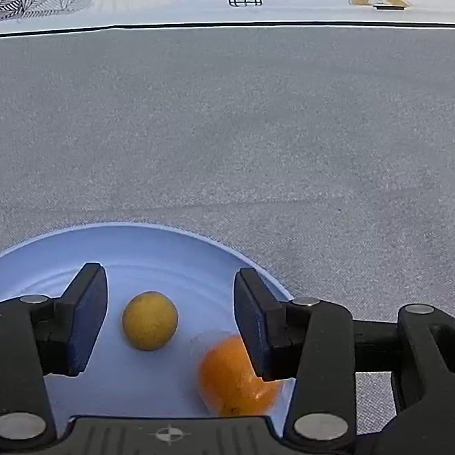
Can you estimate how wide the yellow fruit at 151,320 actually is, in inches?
That'd be about 1.1 inches.

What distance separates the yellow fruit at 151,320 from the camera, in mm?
Looks like 233 millimeters.

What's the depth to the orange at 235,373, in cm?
It's 20.0 centimeters away.

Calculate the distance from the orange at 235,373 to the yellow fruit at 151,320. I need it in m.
About 0.051 meters.

